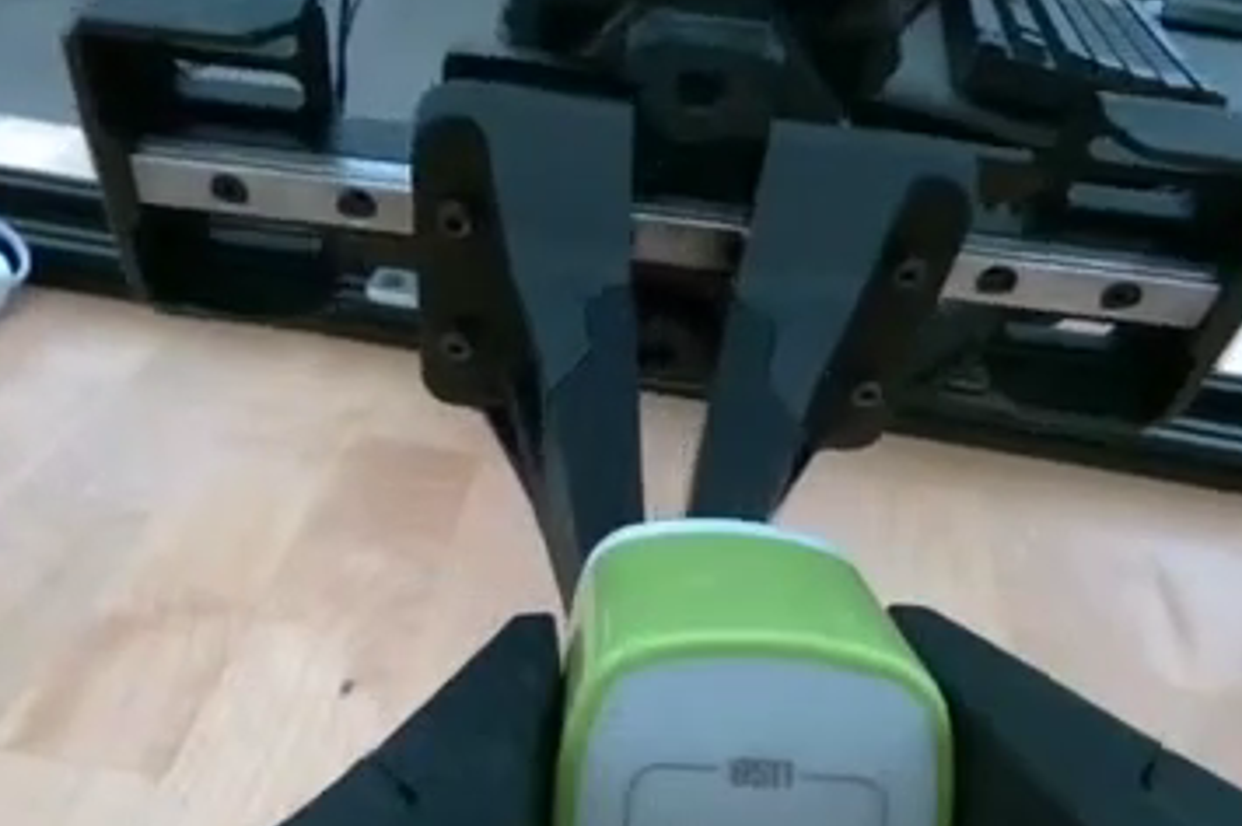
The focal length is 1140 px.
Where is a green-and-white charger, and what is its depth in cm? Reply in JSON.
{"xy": [753, 768], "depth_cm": 8.0}
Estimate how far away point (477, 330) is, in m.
0.185
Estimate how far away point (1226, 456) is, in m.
0.458
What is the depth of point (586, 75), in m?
0.176
